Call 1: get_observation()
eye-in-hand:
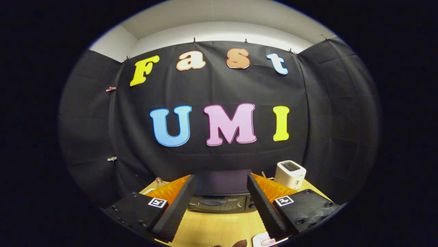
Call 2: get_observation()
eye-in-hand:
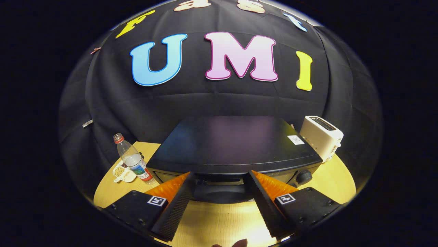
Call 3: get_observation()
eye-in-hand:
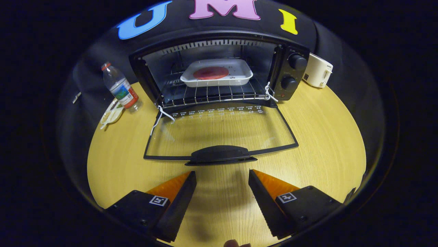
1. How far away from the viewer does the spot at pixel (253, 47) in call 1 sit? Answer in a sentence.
The camera depth at the spot at pixel (253, 47) in call 1 is 80.0 cm.
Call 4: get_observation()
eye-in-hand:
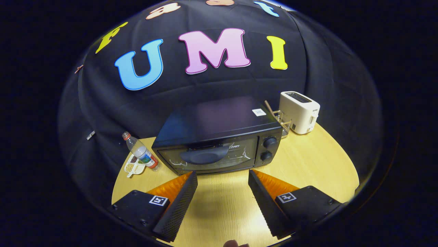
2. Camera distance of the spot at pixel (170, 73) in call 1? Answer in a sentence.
The camera depth at the spot at pixel (170, 73) in call 1 is 71.3 cm.
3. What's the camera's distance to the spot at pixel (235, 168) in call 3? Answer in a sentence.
The spot at pixel (235, 168) in call 3 sits 16.2 cm from the camera.
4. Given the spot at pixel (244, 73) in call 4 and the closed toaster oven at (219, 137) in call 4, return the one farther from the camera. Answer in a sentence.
Checking the spot at pixel (244, 73) in call 4 against the closed toaster oven at (219, 137) in call 4, the farther from the camera turns out to be the spot at pixel (244, 73) in call 4.
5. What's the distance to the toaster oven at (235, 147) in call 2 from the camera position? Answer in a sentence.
The toaster oven at (235, 147) in call 2 lies at roughly 19.6 cm from the camera.
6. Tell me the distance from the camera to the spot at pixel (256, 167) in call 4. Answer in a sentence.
The distance between the lens and the spot at pixel (256, 167) in call 4 is 33.2 cm.
